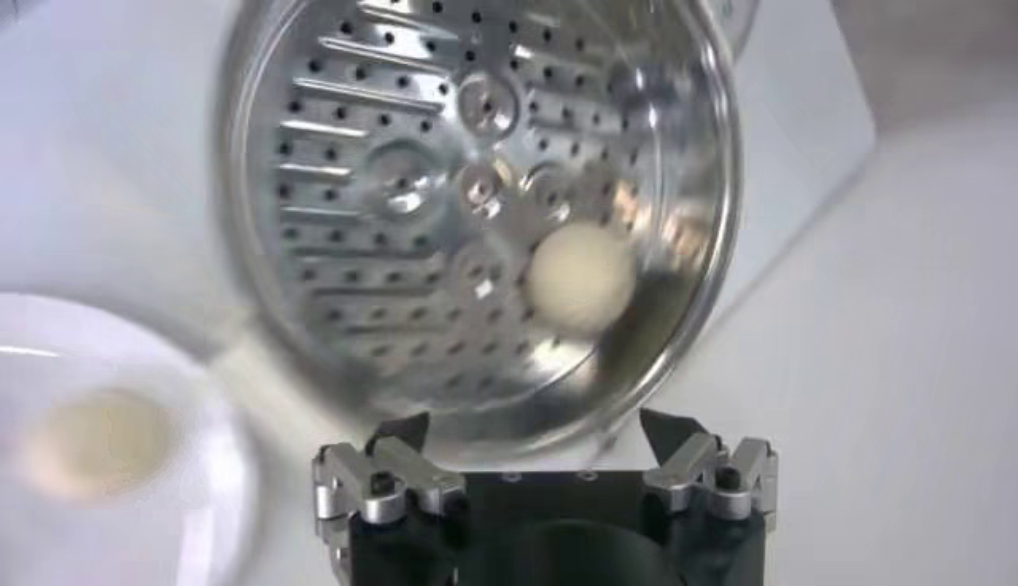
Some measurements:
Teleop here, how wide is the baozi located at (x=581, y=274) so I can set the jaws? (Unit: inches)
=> about 2.7 inches
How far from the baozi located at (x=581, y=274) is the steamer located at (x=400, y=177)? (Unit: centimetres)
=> about 12.6 centimetres
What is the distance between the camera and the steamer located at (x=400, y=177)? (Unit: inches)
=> about 12.4 inches
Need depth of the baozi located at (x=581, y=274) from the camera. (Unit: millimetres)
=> about 333 millimetres
